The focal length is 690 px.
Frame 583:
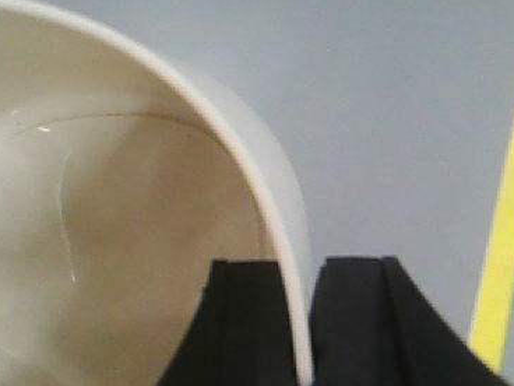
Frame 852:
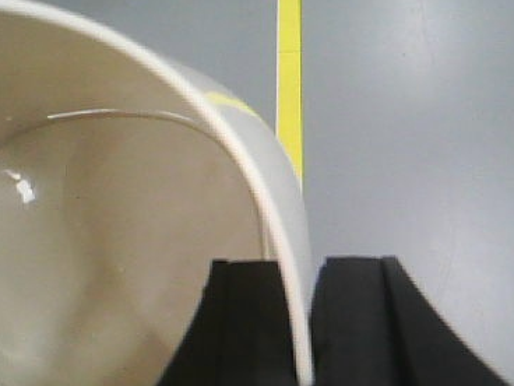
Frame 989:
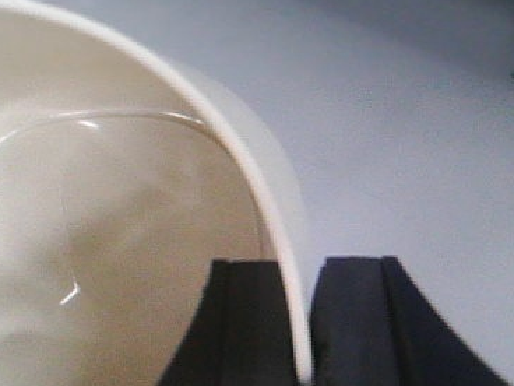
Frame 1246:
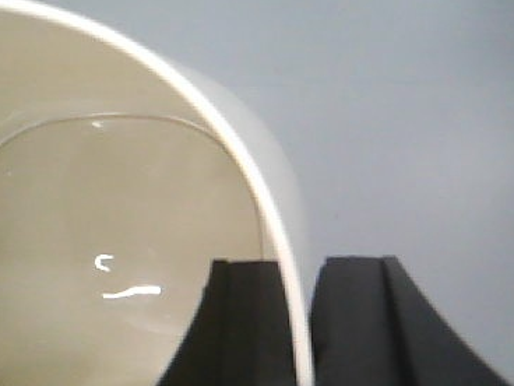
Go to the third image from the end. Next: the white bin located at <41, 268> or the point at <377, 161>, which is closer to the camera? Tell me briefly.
the white bin located at <41, 268>
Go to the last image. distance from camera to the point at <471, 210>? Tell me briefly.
1246 mm or so.
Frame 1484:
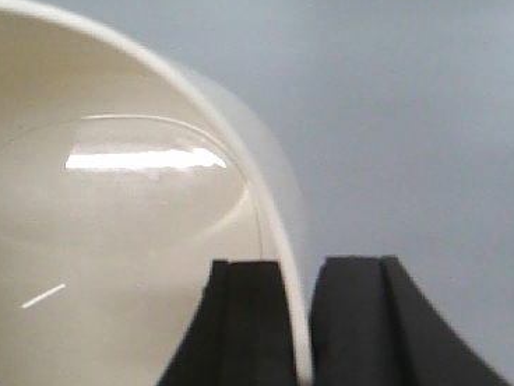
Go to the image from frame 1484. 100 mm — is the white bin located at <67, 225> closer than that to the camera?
Nope.
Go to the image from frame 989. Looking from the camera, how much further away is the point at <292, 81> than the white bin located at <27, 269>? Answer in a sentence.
The point at <292, 81> sits 1233 mm further back.
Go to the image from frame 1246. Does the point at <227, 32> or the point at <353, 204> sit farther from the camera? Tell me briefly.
Farther: the point at <227, 32>
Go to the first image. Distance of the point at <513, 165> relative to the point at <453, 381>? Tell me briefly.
1326 mm or so.
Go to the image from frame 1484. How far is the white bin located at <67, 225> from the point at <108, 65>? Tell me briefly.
About 46 mm, straight-line.
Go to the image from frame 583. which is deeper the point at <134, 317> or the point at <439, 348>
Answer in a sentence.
The point at <134, 317> is more distant.
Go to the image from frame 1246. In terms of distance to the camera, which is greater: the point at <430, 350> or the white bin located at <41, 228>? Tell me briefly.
Looks like the white bin located at <41, 228>.
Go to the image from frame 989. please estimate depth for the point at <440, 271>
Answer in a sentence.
That's 1161 mm.
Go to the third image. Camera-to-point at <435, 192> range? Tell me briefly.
1253 mm.
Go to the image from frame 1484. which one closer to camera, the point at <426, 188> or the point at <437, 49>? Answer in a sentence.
The nearer one is the point at <426, 188>.
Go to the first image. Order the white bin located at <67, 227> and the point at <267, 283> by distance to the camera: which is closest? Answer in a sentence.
I'd say the point at <267, 283>.
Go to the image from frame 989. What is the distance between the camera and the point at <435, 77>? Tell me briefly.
Close to 1419 mm.
